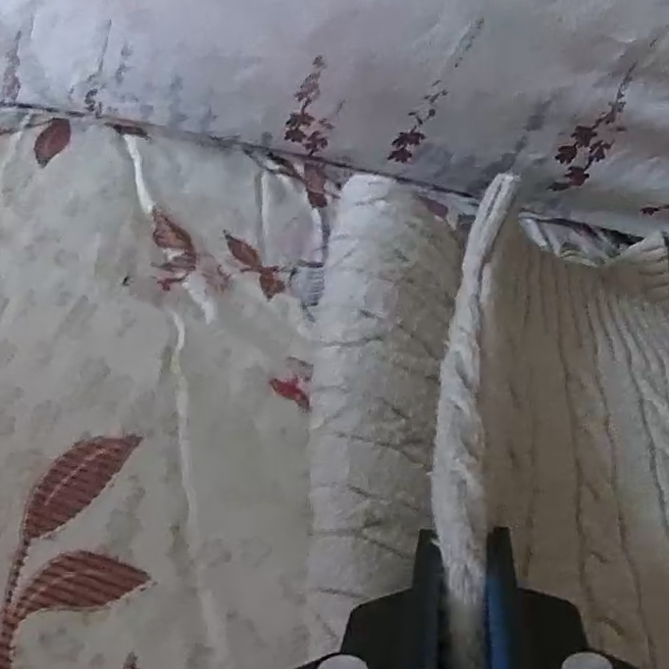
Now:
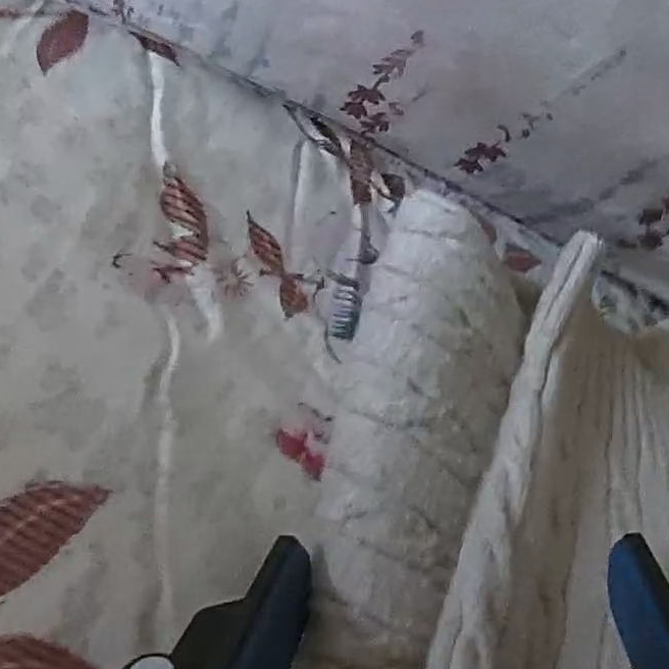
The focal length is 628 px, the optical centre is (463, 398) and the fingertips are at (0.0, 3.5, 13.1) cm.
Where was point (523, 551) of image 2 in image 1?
[488, 415]
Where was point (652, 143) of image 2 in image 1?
[536, 88]
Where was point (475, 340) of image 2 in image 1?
[415, 270]
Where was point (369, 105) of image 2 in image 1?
[304, 128]
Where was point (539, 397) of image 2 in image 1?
[478, 299]
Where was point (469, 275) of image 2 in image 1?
[399, 224]
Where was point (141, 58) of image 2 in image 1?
[118, 140]
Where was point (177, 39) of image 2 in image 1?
[142, 118]
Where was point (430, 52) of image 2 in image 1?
[333, 70]
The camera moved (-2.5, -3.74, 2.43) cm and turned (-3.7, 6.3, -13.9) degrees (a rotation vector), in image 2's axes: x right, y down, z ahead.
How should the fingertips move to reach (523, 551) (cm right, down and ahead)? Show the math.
In image 1: (488, 415)
Lens distortion: small
With the camera's turn undone = (488, 415) rotated by (3.7, -6.3, 13.9) degrees = (420, 372)
Shift in y = 372 - 551 = -179 px
Pixels from centre = 372 - 398 = -26 px
Depth = (focal length * move down - pixels from centre * move ahead) / shift = (628 * (-3.74) - (-26) * 2.43) / (-179) = (-2348.72 - (-63.18)) / (-179) = -2285.54 / (-179) = 12.8 cm
Right of the camera = (x - centre x) * depth / focal length = (523 - 463) * 12.8 / 628 = 1.2 cm
Down from the camera = (y - centre y) * depth / focal length = (551 - 398) * 12.8 / 628 = 3.1 cm
Offset = (right, down, depth) - fingertips = (1.2, 3.1, 12.8) - (0.0, 3.5, 13.1) = (1.2, -0.4, -0.3) cm
If I closed now, would that point be between the fingertips? yes
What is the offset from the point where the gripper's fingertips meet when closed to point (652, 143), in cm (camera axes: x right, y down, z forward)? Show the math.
In image 1: (536, 88)
Lens distortion: large, but it mostly cancels out here
With the camera's turn undone = (536, 88) rotated by (3.7, -6.3, 13.9) degrees = (547, 60)
Shift in x = 547 - 652 = -105 px
Pixels from centre = 547 - 463 = 84 px
Depth = (focal length * move right - pixels from centre * move ahead) / shift = (628 * (-2.5) - 84 * 2.43) / (-105) = (-1570 - 204.12) / (-105) = -1774.12 / (-105) = 16.9 cm
Right of the camera: about 5.6 cm
Down from the camera: about -7.5 cm
Offset = (right, down, depth) - fingertips = (5.6, -7.5, 16.9) - (0.0, 3.5, 13.1) = (5.6, -11.0, 3.8) cm
If I closed now, would that point be between the fingertips? no
